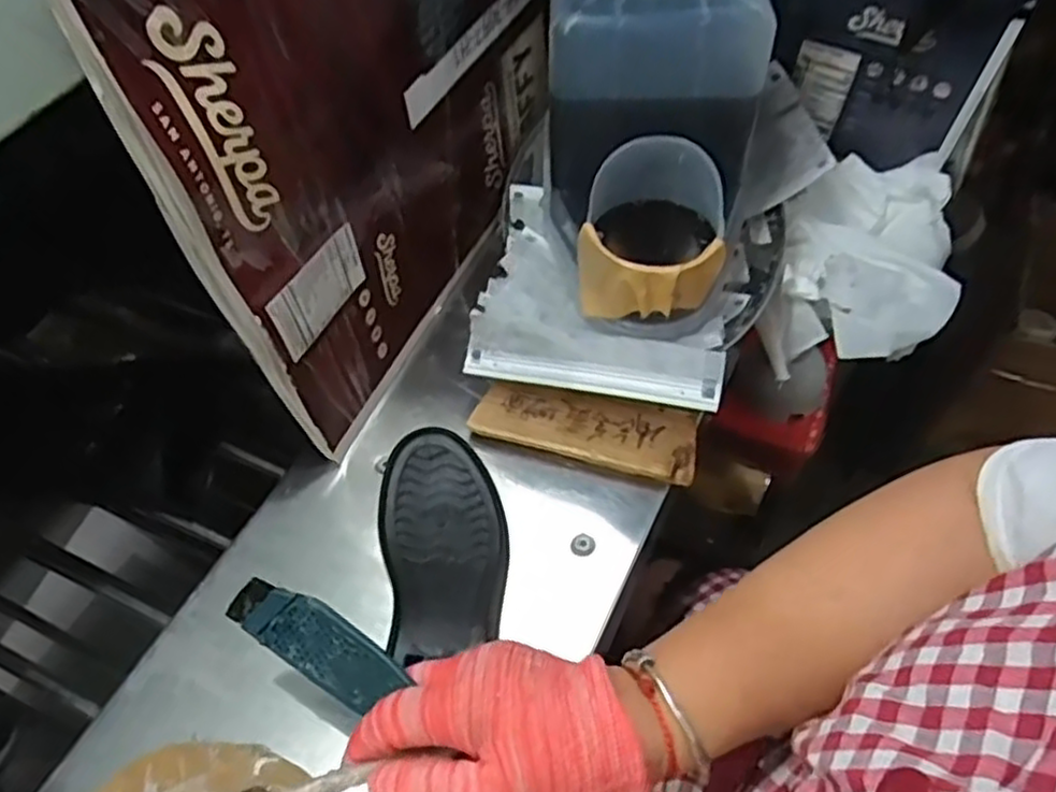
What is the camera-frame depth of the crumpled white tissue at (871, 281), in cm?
58.7
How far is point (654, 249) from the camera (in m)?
0.436
